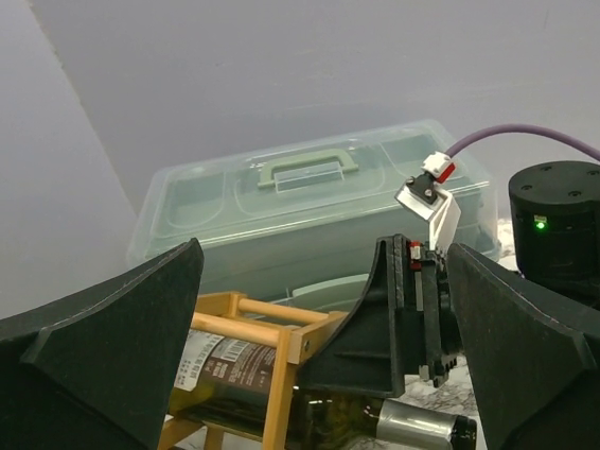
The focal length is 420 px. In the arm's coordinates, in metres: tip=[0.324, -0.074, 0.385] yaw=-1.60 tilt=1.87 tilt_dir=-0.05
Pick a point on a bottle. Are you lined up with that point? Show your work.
Bottle: pixel (223, 383)
Where the gripper would land, going straight down: below the image
Error right in the image ≈ -0.089 m
Error up in the image ≈ 0.054 m
Image right, in the arm's axes = (cos(yaw), sin(yaw)) = (cos(-1.60), sin(-1.60)) = (-0.029, -1.000)
Image up, in the arm's axes = (-sin(yaw), cos(yaw)) = (1.000, -0.029)
Move = error right * image right + error up * image up = -0.089 * (-0.029, -1.000) + 0.054 * (1.000, -0.029) = (0.057, 0.087) m
Goal = tip + move = (0.324, -0.074) + (0.057, 0.087) = (0.381, 0.013) m
Length of the move = sqrt(0.057^2 + 0.087^2) = 0.104 m
Lined up (within 0.02 m)? 0.104 >= 0.02, so no
